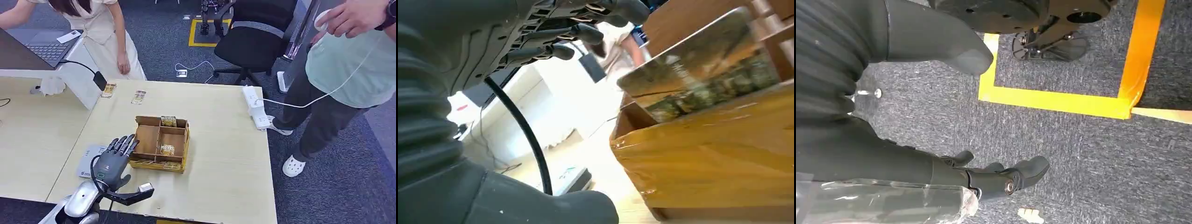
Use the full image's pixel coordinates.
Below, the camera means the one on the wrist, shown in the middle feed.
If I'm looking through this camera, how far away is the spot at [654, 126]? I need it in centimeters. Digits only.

10.9

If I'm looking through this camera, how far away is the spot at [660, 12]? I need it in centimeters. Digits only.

20.0

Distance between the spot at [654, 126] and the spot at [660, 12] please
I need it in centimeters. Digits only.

14.5

